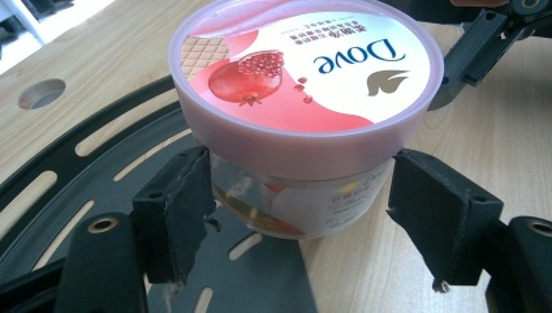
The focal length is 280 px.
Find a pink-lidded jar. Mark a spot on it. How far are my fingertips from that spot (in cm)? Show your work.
Where the fingertips would meet: at (300, 175), depth ≈ 11.4 cm
Pink-lidded jar: at (307, 77), depth ≈ 8.2 cm
Ahead = object depth - fingertip depth = 8.2 - 11.4 = -3.2 cm
Right of the fingertips ≈ 0.0 cm
Down from the fingertips ≈ -3.0 cm
Straight-line distance = √(ahead² + right² + down²) = √((-3.2)² + 0.0² + (-3.0)²) = 4.4 cm
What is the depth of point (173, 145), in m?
0.245
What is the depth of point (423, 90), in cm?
7.9
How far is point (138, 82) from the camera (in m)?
0.306
